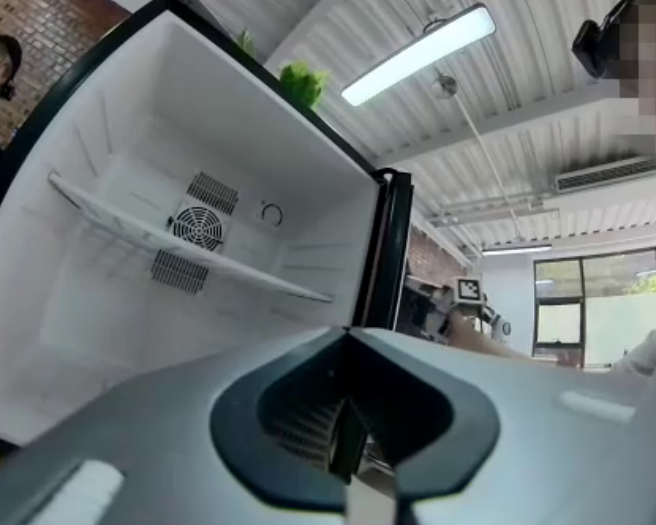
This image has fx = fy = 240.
please estimate depth for the point at [309, 144]
No need to be exact.

30 cm from the camera.

please estimate depth for the point at [345, 280]
No need to be exact.

35 cm from the camera.

please estimate depth for the point at [334, 78]
No need to be exact.

179 cm from the camera.

please estimate depth for the point at [555, 234]
No need to be exact.

319 cm from the camera.

